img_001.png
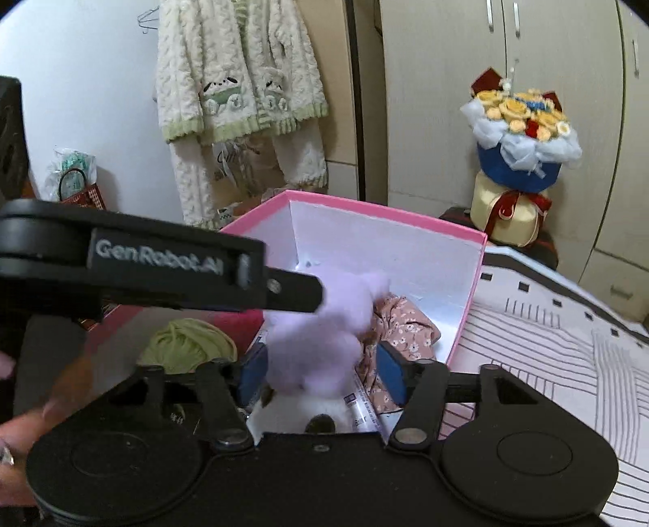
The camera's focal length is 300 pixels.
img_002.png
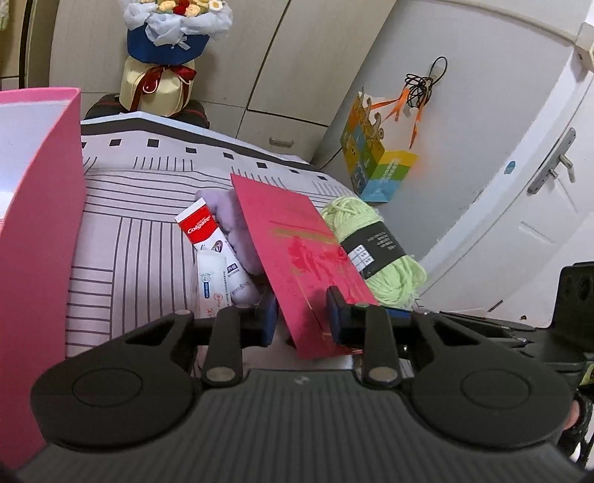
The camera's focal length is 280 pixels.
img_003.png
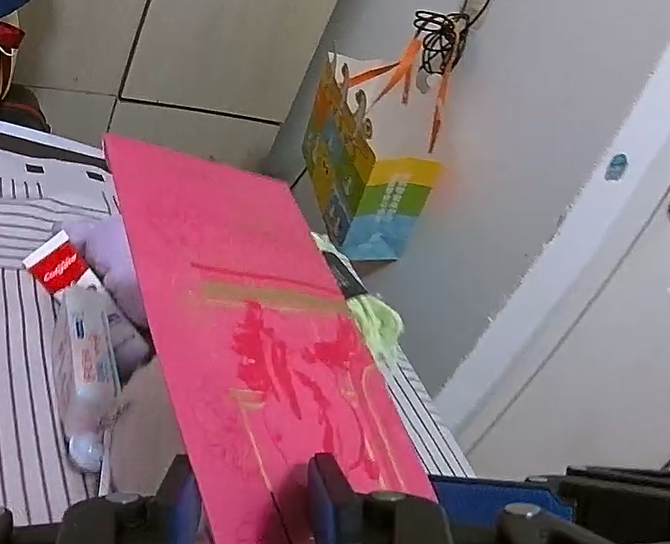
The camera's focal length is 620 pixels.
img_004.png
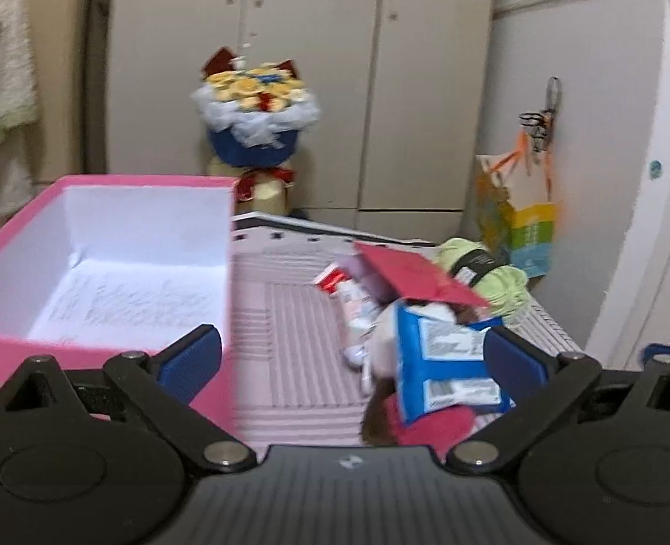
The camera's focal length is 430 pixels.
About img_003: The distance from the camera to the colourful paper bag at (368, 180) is 79.0 cm.
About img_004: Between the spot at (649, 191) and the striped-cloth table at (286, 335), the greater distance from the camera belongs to the spot at (649, 191).
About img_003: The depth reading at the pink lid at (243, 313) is 18.1 cm.
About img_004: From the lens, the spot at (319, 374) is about 35.8 cm away.
